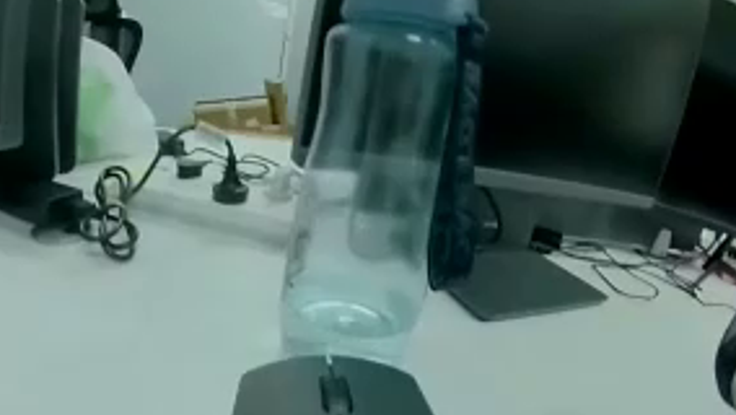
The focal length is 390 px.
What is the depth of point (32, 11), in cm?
33.8
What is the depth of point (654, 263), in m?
0.59
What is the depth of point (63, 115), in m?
0.41
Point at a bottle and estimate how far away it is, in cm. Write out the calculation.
Pixel: (356, 273)
Endpoints: (316, 133), (441, 155)
Span in pixels = √((441 − 316)² + (155 − 133)²) = 127 px
Real span ≈ 6.1 cm
Depth = focal length × real span / span in pixels = 390 × 6.1 / 127 = 18.7 cm
